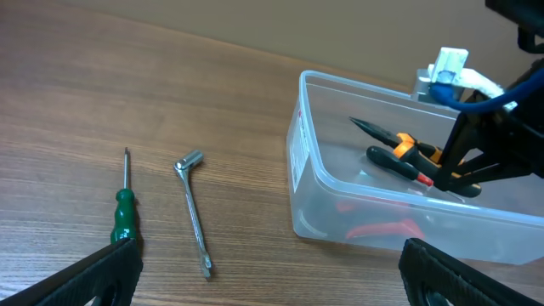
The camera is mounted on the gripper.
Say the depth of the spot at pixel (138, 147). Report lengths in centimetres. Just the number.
31.2
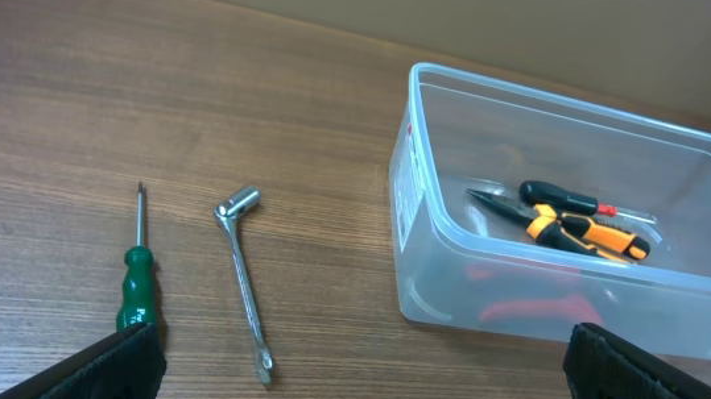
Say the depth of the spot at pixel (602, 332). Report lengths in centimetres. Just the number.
8.3
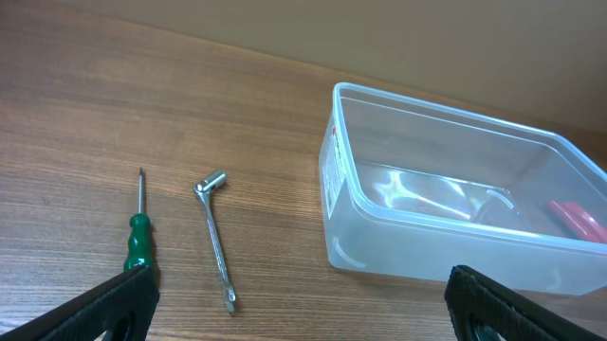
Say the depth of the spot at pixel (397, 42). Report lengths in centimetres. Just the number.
58.1
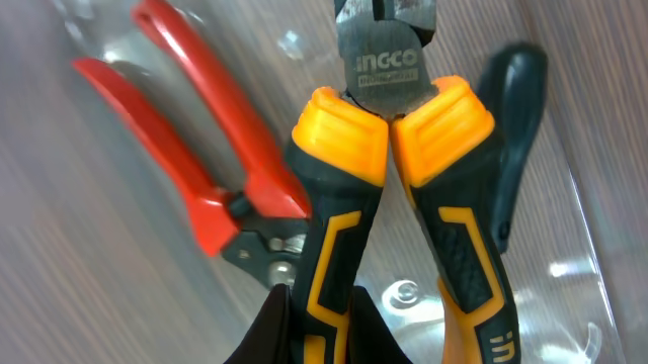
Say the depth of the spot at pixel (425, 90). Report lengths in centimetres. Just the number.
7.0
